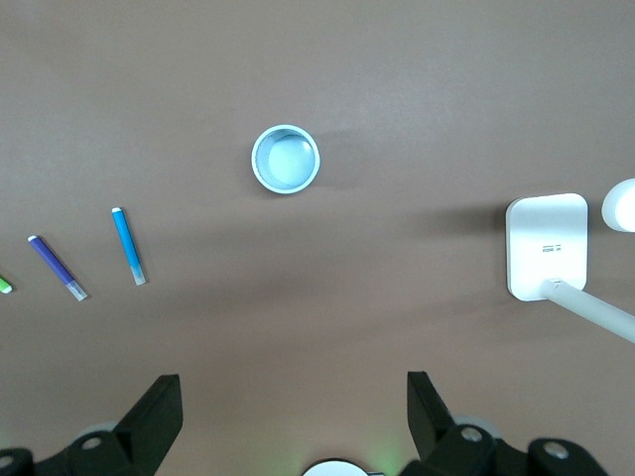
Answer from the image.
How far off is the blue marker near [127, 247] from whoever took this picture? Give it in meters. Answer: about 0.629 m
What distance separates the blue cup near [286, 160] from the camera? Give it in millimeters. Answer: about 599 mm
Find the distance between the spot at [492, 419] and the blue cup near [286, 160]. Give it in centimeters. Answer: about 58.5 cm
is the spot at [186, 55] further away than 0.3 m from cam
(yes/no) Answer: yes
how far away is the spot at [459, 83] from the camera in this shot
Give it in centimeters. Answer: about 57.2 cm
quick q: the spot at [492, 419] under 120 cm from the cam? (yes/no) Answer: yes
